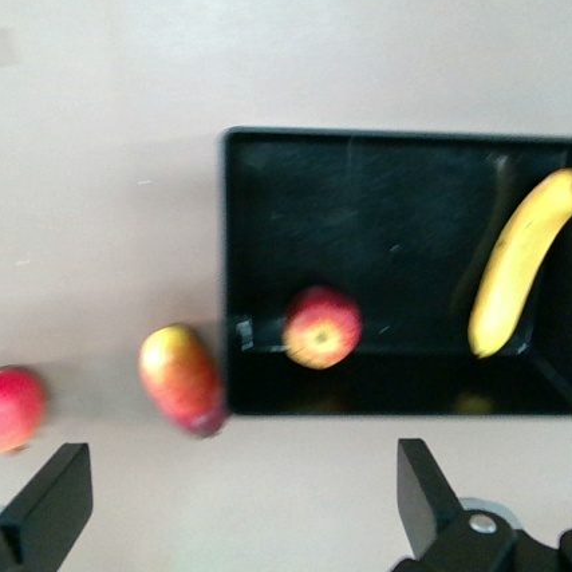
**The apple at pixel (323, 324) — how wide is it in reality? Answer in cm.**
Approx. 6.9 centimetres.

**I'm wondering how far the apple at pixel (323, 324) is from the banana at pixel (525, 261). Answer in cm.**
Approx. 19.7 centimetres.

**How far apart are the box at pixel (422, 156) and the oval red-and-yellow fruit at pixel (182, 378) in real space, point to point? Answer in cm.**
Approx. 30.3 centimetres.

